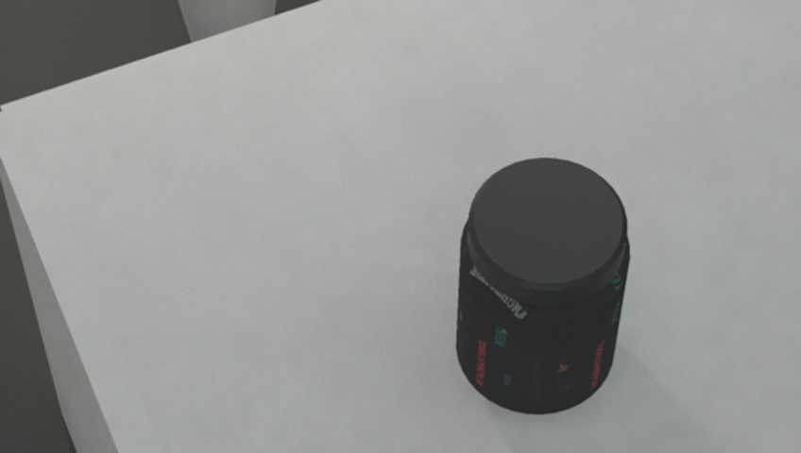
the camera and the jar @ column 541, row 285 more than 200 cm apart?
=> no
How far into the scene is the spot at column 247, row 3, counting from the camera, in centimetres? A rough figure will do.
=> 127
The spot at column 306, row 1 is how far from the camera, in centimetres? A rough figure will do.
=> 135
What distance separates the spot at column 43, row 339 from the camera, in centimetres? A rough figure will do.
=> 112
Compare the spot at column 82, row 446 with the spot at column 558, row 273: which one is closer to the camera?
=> spot at column 558, row 273
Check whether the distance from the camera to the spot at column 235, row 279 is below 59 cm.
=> no
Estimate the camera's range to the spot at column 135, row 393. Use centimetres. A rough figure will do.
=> 90
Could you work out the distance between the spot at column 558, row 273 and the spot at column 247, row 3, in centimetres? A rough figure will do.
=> 50
